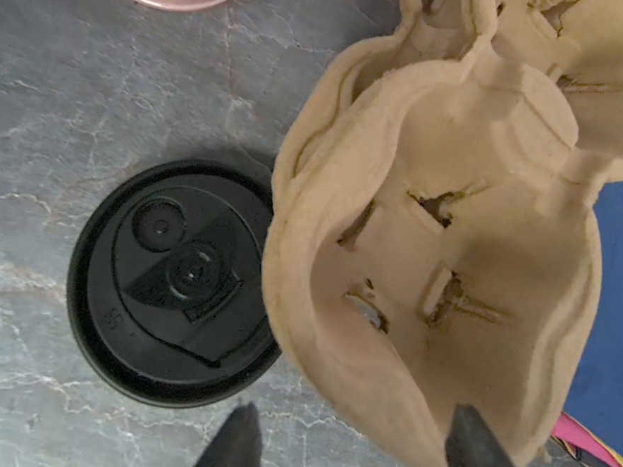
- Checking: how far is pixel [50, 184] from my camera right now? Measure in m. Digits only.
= 0.207
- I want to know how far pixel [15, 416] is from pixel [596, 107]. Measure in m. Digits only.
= 0.261
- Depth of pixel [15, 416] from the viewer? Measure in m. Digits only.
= 0.204
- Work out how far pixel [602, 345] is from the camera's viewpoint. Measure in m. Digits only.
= 0.212
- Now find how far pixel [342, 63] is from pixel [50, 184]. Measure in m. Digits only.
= 0.130
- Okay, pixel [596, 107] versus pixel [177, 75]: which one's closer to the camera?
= pixel [596, 107]
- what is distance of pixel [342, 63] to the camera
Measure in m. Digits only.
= 0.189
